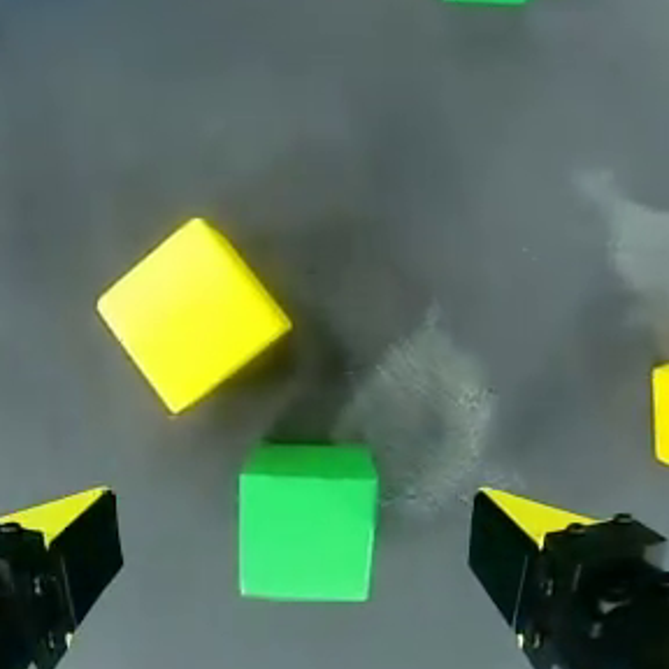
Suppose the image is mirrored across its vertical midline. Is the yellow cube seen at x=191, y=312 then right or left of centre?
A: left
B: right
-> B
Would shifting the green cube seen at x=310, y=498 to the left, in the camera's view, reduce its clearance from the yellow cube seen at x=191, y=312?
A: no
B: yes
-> B
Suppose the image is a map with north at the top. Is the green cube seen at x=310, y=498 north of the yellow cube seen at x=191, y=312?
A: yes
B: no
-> B
